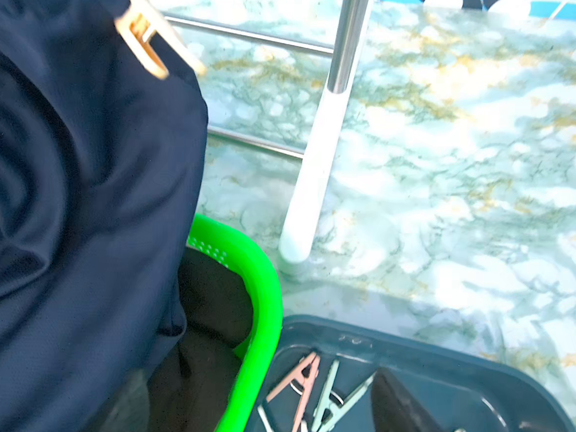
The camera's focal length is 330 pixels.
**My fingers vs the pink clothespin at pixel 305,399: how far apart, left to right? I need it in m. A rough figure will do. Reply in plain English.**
The lateral move that lines the hand up with the pink clothespin at pixel 305,399 is 0.05 m to the right.

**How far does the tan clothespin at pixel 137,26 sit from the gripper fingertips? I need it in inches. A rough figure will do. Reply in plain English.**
The tan clothespin at pixel 137,26 is located 6 in from the end effector's fingertips.

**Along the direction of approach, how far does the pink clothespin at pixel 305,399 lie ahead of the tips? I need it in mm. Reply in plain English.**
For the fingertips to be even with the pink clothespin at pixel 305,399, the arm must advance 128 mm.

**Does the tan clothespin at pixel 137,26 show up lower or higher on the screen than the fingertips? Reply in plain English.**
In the image, the tan clothespin at pixel 137,26 appears higher than the fingertips.

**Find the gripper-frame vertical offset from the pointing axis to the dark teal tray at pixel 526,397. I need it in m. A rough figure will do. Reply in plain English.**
The up/down offset of the dark teal tray at pixel 526,397 from the tool axis, in the end effector's frame, is 0.17 m down.

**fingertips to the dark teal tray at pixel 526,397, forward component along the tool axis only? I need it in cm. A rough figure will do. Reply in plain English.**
The fingertips would come level with the dark teal tray at pixel 526,397 after a forward move of 11 cm.

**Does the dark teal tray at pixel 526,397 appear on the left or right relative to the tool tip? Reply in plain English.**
To reach the dark teal tray at pixel 526,397, the hand has to go right.

